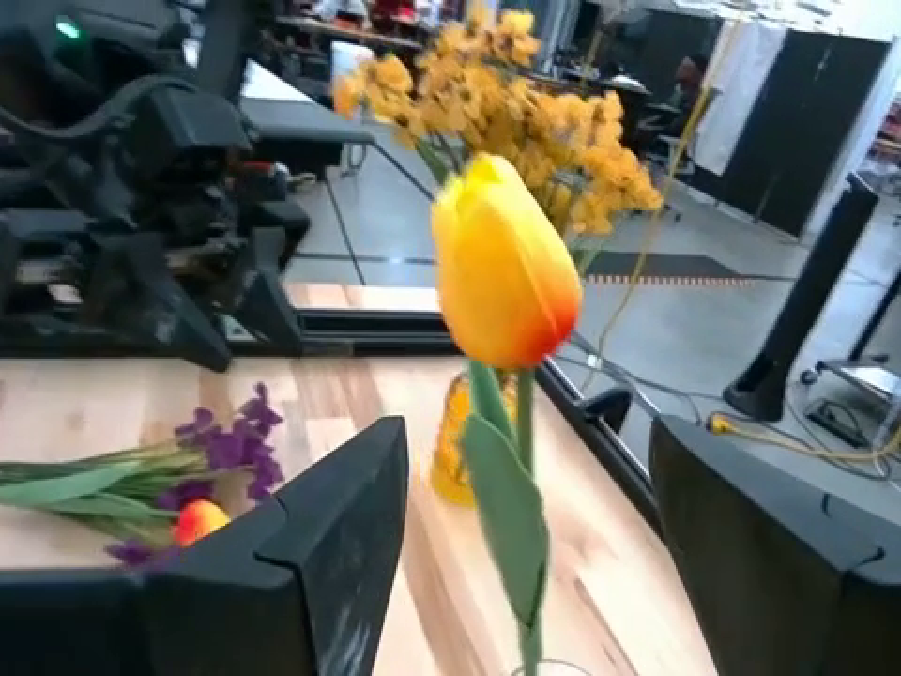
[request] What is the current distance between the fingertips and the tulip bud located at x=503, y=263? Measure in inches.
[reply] 1.5 inches
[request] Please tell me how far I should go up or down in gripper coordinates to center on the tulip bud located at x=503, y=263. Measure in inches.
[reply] up by 1.0 inches
